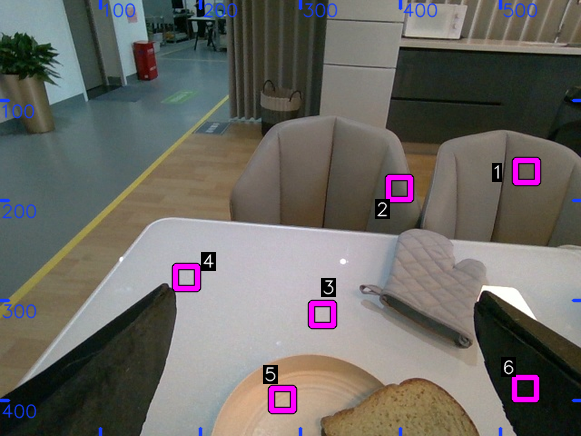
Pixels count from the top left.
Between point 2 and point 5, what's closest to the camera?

point 5

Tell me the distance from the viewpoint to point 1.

86.0 cm

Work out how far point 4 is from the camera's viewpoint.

65.7 cm

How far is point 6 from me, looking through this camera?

8.1 cm

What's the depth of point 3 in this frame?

57.8 cm

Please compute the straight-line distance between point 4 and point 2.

51.8 cm

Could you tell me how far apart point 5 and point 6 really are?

40.6 cm

